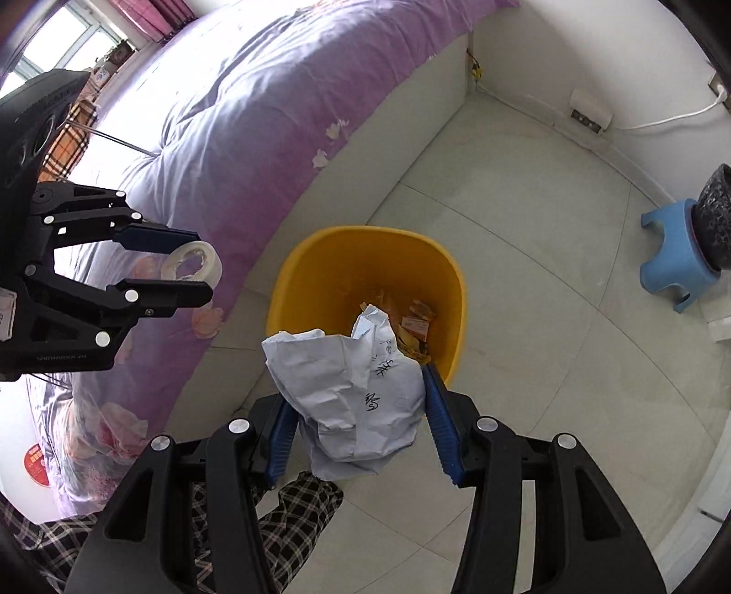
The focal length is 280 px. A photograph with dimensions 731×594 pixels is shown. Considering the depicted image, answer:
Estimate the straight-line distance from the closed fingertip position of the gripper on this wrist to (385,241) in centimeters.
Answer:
23.9

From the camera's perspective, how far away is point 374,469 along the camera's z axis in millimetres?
96

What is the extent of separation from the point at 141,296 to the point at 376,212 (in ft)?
2.273

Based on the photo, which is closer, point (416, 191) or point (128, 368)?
point (128, 368)

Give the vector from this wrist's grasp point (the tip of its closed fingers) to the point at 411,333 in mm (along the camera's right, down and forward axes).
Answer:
(81, 22, 360)

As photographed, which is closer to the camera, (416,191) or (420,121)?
(420,121)

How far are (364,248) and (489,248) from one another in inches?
16.73

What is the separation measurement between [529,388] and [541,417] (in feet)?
0.278

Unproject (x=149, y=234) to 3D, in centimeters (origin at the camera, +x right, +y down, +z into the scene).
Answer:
(-12.8, -4.0, 12.8)

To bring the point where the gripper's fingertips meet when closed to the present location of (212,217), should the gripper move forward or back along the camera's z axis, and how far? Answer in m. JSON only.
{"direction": "forward", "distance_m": 0.167}

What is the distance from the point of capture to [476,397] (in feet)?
1.939

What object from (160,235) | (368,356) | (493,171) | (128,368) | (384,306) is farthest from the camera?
(493,171)

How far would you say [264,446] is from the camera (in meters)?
0.069

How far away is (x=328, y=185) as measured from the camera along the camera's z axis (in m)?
0.504

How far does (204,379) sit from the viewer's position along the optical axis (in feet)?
1.671

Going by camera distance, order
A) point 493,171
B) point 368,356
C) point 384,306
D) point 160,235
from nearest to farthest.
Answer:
point 368,356 → point 160,235 → point 384,306 → point 493,171

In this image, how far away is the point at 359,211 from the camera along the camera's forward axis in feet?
2.193

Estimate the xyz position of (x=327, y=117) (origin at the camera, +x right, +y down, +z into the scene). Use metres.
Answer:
(-0.051, -0.255, 0.330)

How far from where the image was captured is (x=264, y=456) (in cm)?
6.6

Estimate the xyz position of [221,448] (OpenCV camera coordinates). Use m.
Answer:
(-0.039, 0.040, 0.062)

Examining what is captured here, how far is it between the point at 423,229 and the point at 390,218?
9.4 centimetres

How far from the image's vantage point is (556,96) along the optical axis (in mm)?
550

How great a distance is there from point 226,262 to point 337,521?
27.85 inches

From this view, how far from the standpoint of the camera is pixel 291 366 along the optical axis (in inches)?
3.32

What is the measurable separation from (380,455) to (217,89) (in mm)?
563

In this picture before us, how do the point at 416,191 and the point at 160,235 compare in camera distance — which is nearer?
the point at 160,235

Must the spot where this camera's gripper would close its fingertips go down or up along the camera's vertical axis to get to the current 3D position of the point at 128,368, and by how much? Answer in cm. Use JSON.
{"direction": "down", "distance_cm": 6.1}
